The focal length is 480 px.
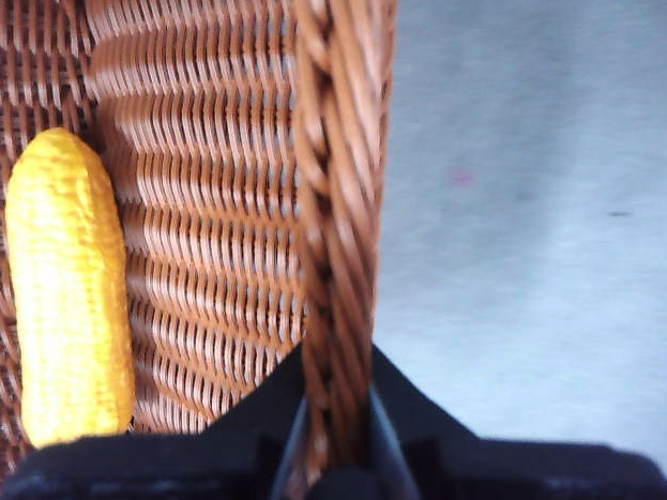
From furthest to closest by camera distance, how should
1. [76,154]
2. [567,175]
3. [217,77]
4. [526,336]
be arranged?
[526,336] → [567,175] → [76,154] → [217,77]

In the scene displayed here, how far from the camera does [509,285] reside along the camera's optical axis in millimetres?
291

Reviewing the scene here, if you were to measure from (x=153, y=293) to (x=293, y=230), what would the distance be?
0.075 m

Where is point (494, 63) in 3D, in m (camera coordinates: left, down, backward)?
(-0.089, -0.104, -0.268)

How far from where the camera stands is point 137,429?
214 millimetres

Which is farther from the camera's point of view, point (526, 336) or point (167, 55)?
point (526, 336)

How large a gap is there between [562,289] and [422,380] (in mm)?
103

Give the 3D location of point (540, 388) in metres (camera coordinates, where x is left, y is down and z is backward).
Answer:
(-0.129, 0.086, -0.301)

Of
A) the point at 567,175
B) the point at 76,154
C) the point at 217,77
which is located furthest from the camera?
the point at 567,175

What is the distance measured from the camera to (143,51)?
19.3 centimetres

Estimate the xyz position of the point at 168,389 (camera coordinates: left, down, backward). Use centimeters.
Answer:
(6.8, 5.8, -20.1)

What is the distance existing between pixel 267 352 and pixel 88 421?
0.265ft

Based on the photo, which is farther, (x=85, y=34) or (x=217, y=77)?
(x=85, y=34)

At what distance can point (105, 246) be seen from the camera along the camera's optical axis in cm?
19.6

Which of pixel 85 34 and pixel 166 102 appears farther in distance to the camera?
pixel 85 34

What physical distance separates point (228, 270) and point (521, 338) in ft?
0.655

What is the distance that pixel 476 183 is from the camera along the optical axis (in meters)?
0.282

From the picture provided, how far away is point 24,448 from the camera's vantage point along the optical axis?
9.11 inches

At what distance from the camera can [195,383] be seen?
194 millimetres

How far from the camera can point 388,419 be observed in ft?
0.277

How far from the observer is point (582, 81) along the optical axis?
10.37 inches

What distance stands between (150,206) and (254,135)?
0.192ft

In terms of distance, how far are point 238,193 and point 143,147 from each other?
52mm
